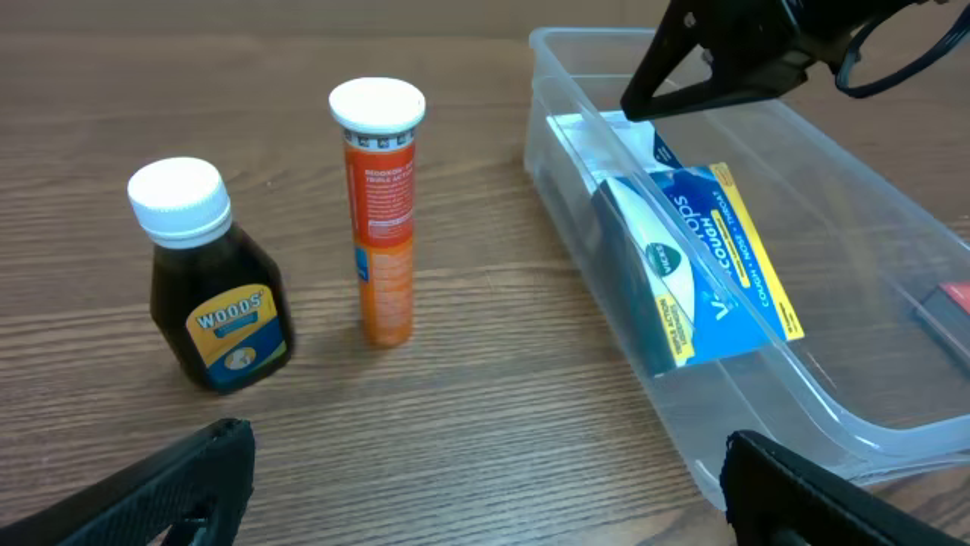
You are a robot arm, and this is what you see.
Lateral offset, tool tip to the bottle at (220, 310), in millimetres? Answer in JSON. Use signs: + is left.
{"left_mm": 108}
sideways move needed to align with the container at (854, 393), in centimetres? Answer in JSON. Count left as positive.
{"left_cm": -20.9}
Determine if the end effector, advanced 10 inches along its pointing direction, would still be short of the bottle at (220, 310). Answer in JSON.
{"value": false}
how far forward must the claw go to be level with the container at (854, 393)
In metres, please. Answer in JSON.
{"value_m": 0.149}
